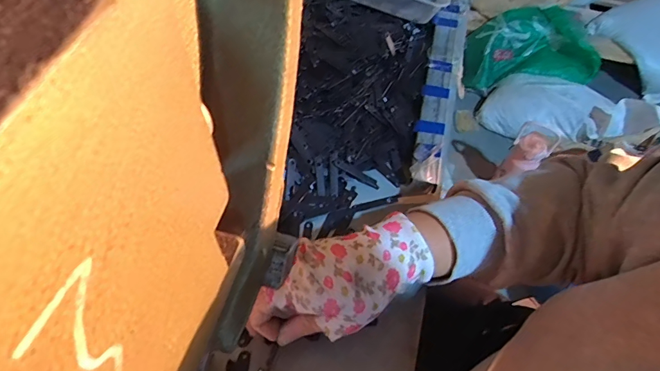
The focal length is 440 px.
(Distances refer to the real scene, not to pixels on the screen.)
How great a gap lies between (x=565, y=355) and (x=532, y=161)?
3.525 ft

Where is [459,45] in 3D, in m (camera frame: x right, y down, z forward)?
(0.169, -0.183, 0.573)

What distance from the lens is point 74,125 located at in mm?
60

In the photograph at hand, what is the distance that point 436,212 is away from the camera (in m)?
0.36

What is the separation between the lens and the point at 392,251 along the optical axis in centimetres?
33.4

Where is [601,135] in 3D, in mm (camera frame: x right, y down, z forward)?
(867, -158, 1396)

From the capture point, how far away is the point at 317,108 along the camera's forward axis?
0.48 metres

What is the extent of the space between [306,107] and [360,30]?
0.12m

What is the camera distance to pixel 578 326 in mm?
301

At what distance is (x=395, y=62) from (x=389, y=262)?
29.8 centimetres

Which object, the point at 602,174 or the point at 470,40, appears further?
the point at 470,40

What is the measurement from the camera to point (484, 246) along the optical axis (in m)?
0.35

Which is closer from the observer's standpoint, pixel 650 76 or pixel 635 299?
pixel 635 299

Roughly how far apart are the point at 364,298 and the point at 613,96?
1858 mm

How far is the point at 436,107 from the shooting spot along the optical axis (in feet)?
1.64

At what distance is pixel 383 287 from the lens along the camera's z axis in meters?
0.33

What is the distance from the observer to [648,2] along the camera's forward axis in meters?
1.92

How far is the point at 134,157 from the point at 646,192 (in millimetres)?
338

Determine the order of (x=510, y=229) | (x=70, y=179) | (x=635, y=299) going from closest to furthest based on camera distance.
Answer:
1. (x=70, y=179)
2. (x=635, y=299)
3. (x=510, y=229)

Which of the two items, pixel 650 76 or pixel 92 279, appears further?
pixel 650 76

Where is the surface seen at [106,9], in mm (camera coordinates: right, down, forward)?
(-31, -24, 61)

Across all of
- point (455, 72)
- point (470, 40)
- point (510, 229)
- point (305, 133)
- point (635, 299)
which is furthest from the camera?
point (470, 40)
